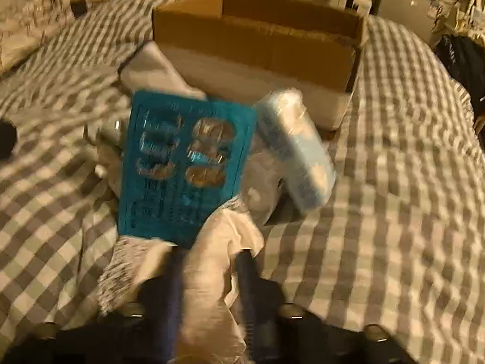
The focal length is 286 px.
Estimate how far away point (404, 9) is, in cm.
121.6
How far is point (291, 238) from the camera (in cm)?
16.0
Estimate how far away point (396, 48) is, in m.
0.343
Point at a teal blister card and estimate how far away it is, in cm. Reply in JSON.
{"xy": [185, 168], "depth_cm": 15.9}
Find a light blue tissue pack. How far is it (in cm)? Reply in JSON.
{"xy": [296, 154], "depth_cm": 15.9}
